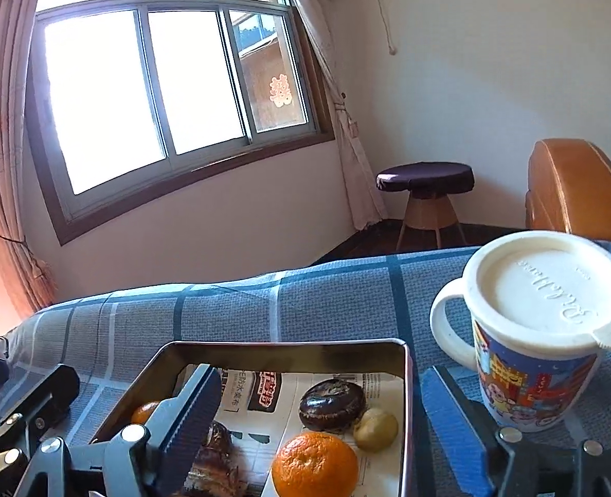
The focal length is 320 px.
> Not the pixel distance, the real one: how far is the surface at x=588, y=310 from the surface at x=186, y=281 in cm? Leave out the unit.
149
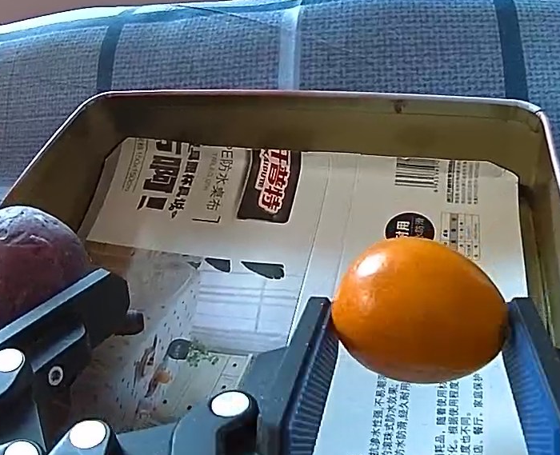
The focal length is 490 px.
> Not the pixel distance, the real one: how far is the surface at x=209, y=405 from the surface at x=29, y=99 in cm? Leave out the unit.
25
